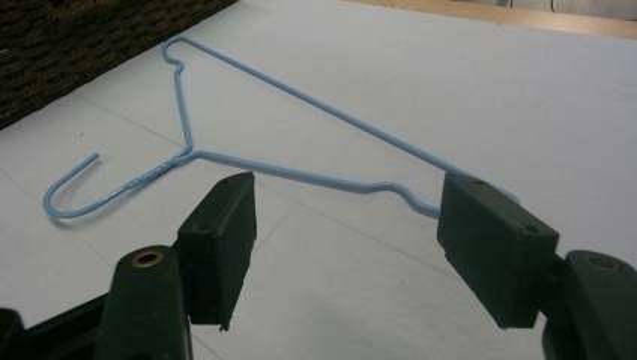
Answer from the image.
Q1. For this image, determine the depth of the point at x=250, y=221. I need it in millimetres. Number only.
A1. 92

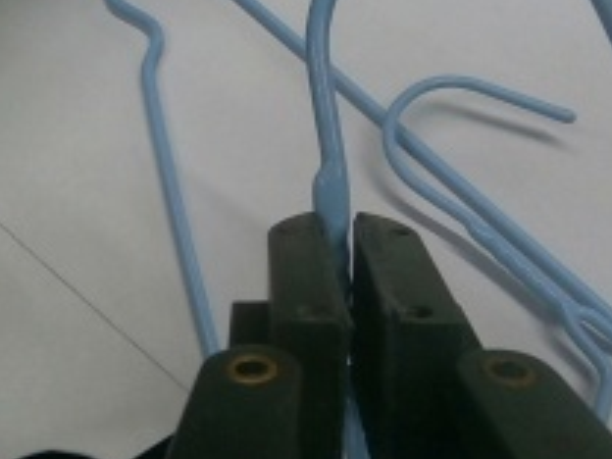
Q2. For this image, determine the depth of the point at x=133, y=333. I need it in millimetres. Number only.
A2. 177

